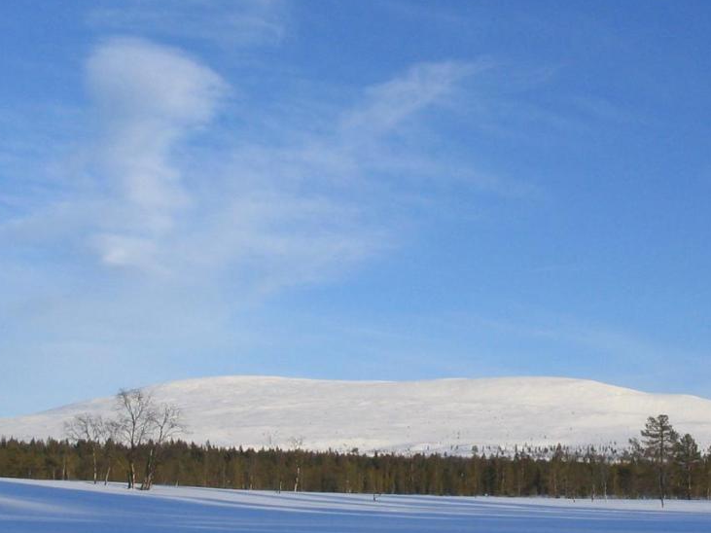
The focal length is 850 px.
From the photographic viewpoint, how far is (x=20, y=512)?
2536 cm

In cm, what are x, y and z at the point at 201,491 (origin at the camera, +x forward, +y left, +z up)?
(4730, 856, -1262)

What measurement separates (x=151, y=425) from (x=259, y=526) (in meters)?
43.1

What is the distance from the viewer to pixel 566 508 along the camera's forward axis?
3757cm

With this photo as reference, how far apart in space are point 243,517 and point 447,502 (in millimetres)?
23106

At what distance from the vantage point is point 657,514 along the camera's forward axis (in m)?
34.1

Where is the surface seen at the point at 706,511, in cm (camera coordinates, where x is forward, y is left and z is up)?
(3931, -1690, -1176)

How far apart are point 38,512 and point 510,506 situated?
21.8 meters

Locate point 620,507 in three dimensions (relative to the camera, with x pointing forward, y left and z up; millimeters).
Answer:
(43969, -14150, -12875)

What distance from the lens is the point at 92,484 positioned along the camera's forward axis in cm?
4906

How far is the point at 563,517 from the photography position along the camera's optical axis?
26.5 metres

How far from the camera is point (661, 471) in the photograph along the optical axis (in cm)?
6283

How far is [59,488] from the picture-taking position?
38.2 meters

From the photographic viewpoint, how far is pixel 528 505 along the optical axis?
136ft

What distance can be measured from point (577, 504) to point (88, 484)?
27.6m

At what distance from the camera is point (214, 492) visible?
1814 inches
